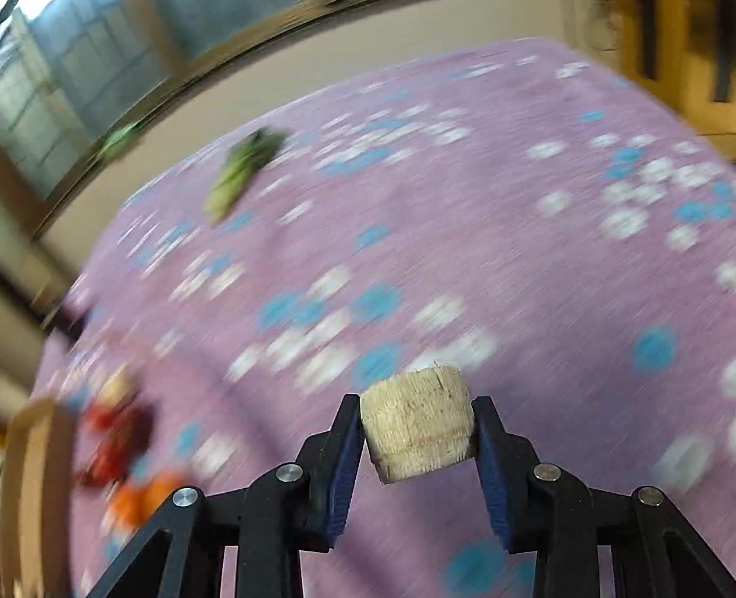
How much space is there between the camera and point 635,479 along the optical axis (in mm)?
101

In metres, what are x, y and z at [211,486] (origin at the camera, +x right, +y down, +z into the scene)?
(-0.095, 0.107, 0.175)

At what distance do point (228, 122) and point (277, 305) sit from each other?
1.228 metres

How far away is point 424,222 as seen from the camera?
0.770 feet

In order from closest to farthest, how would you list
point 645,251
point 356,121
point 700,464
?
point 700,464
point 645,251
point 356,121

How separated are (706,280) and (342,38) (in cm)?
120.9

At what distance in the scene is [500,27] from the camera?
0.878 m

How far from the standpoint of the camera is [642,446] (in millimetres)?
107

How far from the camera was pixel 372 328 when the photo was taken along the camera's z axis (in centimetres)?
19.8

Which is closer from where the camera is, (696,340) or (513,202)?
(696,340)

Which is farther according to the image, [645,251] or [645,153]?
[645,153]

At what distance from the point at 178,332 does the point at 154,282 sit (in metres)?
0.122

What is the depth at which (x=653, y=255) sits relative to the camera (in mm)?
153

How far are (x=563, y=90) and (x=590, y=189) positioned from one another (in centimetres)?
17.9

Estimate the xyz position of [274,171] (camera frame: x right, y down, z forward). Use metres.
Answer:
(-0.110, -0.144, 0.383)

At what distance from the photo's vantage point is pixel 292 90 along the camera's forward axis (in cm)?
108.6

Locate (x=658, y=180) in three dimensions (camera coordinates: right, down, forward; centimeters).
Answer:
(19.9, -8.7, 17.9)

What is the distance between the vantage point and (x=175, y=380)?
0.238m

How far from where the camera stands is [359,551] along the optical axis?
12.6 cm

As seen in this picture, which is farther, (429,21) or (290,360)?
(429,21)

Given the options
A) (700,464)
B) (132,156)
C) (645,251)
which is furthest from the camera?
(132,156)

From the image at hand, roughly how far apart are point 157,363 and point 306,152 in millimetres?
270

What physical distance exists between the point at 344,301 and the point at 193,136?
4.400ft
